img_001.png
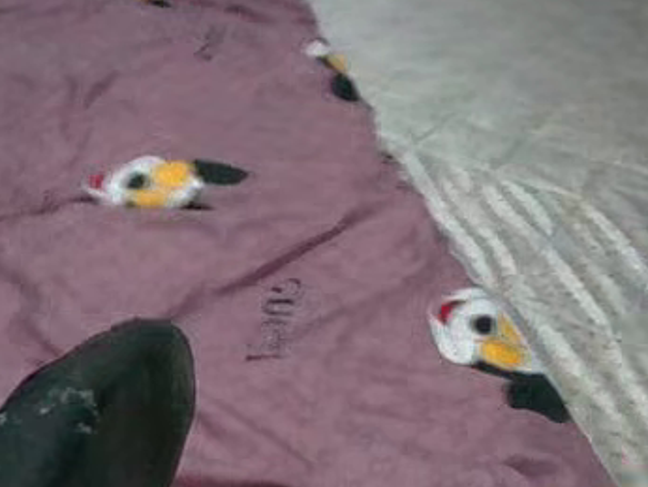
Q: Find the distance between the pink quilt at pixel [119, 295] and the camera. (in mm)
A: Approximately 562 millimeters
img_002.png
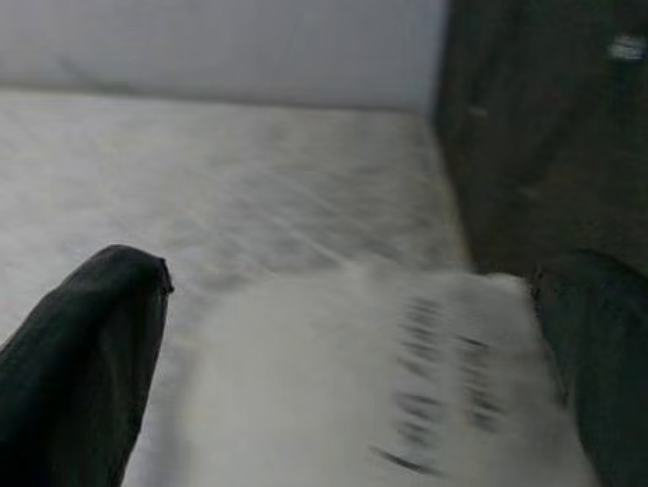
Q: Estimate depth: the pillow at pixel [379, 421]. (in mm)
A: Approximately 349 millimeters
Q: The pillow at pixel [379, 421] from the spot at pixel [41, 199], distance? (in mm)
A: Approximately 751 millimeters
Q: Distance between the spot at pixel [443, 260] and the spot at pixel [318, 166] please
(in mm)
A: Approximately 324 millimeters
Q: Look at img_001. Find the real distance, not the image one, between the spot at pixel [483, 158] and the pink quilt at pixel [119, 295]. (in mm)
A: Approximately 424 millimeters
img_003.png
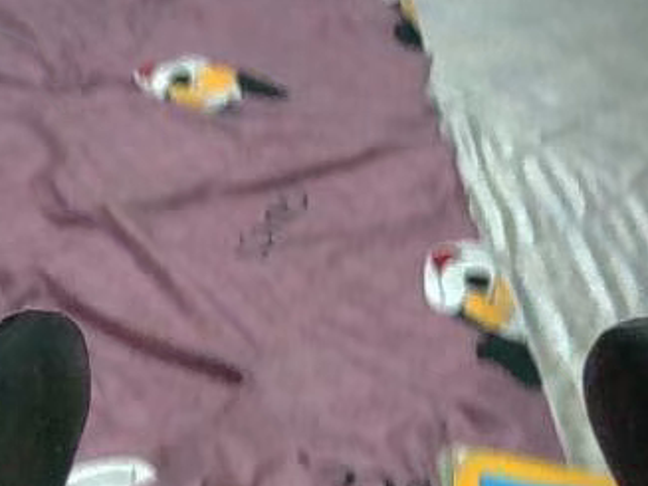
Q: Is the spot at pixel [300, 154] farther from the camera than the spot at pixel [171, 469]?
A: Yes
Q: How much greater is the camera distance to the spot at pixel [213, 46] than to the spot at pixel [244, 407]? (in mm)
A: Approximately 382 millimeters
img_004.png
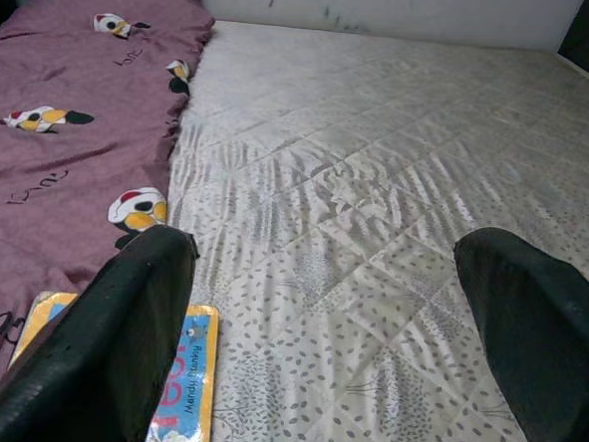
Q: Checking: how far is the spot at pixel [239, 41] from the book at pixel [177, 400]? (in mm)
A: Approximately 1059 millimeters
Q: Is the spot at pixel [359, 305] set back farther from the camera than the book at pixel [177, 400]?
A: Yes
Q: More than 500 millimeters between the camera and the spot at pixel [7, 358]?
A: No
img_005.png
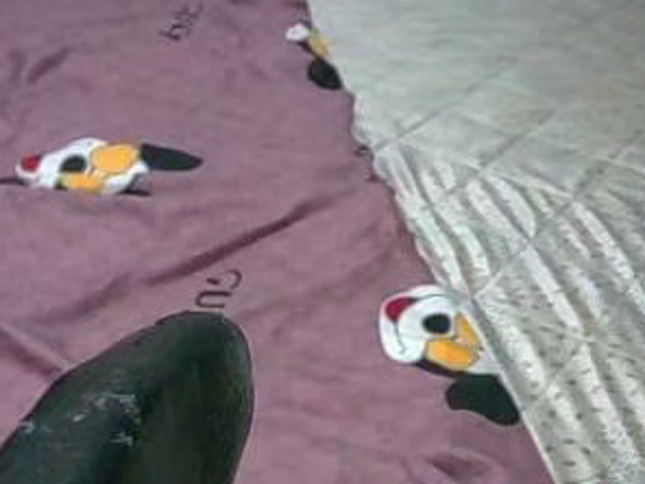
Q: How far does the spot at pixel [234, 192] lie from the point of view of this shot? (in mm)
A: Approximately 731 millimeters
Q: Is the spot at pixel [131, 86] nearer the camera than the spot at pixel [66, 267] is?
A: No
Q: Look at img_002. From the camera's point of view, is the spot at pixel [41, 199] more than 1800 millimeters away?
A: No
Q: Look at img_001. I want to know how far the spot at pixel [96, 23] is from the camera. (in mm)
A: Approximately 952 millimeters
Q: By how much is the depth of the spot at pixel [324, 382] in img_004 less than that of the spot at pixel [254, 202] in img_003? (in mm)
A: 180 millimeters
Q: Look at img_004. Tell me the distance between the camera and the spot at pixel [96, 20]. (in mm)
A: Approximately 1051 millimeters
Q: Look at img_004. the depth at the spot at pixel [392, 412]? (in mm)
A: Approximately 416 millimeters
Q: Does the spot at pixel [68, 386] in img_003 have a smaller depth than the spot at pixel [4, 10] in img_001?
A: Yes
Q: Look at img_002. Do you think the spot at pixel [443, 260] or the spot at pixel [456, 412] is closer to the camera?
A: The spot at pixel [456, 412]
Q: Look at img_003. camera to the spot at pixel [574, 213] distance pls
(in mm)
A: Approximately 730 millimeters
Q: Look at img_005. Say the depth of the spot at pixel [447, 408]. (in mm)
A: Approximately 532 millimeters
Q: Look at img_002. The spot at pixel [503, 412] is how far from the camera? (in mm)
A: Approximately 363 millimeters
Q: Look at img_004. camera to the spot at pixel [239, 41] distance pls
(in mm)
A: Approximately 1187 millimeters
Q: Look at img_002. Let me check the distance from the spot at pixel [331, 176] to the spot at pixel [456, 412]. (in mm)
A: Approximately 680 millimeters
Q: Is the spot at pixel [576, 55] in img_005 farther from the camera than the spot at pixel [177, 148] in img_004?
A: Yes
